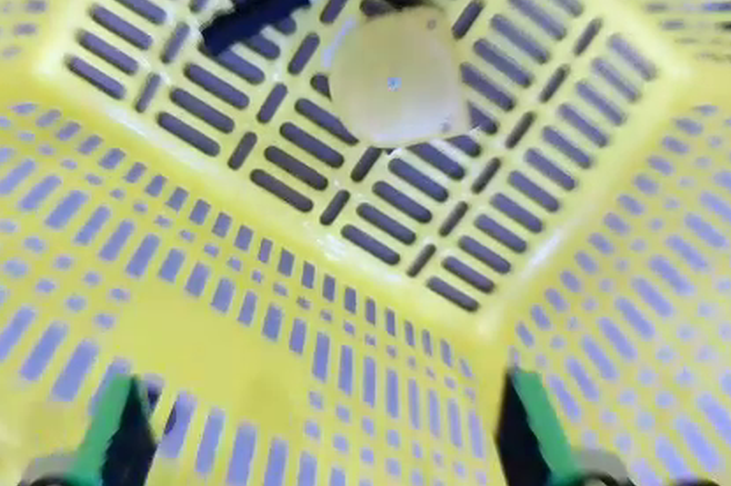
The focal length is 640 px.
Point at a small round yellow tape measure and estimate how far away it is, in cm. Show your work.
Location: (397, 92)
Endpoints: (332, 93), (458, 67)
Apparent span = sqrt((458 - 332)**2 + (93 - 67)**2) = 129 px
Actual span ~ 5.6 cm
Distance = focal length * actual span / apparent span = 640 * 5.6 / 129 = 27.8 cm
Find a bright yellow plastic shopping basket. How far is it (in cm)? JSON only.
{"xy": [25, 201], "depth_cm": 22.3}
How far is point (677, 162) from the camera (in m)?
0.27
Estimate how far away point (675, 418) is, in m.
0.20
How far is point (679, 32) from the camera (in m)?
0.26
